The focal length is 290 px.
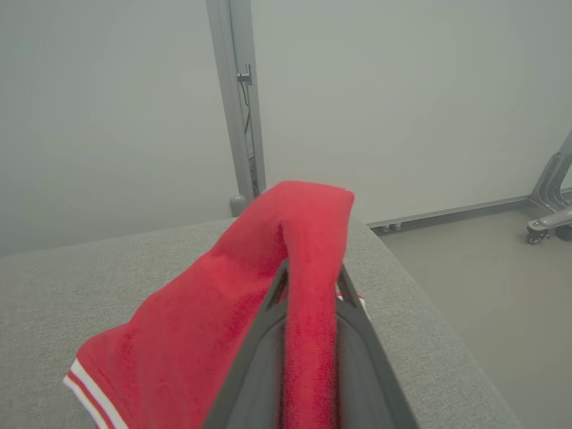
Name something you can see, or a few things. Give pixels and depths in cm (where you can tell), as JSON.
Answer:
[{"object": "red cloth", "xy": [213, 321]}, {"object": "grey floor", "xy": [522, 310]}, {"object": "metal post", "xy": [236, 102], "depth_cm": 56.2}]

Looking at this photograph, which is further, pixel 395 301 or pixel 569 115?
pixel 569 115

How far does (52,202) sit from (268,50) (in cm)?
50.3

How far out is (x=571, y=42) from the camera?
24.17 inches

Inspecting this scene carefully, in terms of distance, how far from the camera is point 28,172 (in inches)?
21.59

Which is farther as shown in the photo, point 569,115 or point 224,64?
point 569,115

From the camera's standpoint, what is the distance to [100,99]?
509 millimetres

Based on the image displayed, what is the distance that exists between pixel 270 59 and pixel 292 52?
4.2 cm

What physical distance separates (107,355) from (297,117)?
21.01 inches

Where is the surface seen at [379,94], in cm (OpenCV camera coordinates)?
(19.8, -25.4, 60.8)

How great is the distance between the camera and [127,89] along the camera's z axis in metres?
0.510

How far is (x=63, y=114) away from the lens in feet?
1.668

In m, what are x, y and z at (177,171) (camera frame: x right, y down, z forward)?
(-0.221, -0.087, 0.617)

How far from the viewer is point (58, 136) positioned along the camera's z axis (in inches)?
20.72

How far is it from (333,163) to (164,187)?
0.376m

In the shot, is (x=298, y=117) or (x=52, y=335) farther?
(x=298, y=117)

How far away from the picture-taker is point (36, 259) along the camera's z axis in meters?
0.336

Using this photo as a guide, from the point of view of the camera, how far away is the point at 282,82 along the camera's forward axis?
1.824 feet
